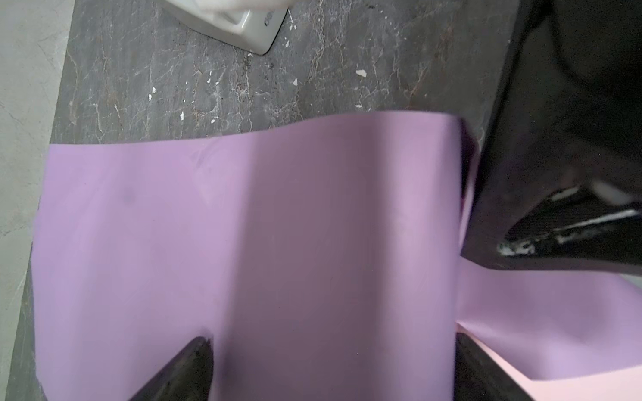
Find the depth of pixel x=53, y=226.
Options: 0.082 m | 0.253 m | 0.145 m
0.145 m
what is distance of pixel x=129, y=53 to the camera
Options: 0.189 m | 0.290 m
0.290 m
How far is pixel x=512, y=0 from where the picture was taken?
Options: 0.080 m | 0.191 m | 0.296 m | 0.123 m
0.123 m
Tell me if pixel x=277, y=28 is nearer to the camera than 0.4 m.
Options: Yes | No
Yes
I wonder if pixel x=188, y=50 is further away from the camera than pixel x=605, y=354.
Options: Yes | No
Yes
